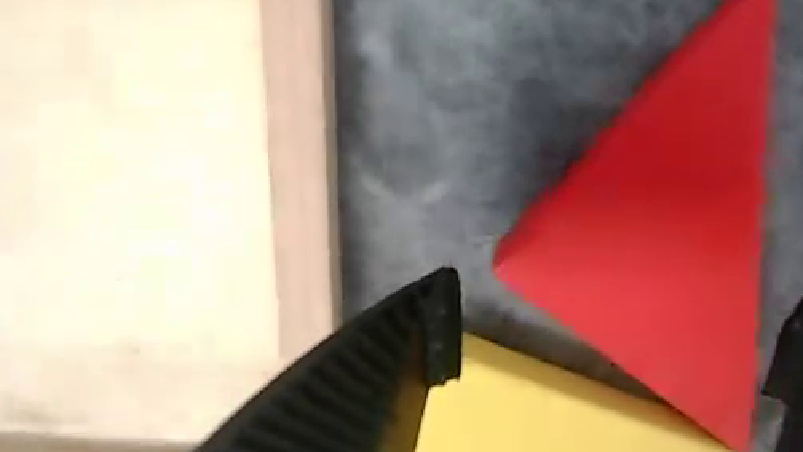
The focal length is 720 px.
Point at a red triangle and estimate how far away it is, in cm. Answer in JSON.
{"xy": [637, 251], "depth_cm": 13.0}
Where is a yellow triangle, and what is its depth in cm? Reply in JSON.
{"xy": [527, 441], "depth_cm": 14.9}
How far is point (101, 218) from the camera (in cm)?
14.0
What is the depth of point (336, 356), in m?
0.099
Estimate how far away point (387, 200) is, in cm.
14.0
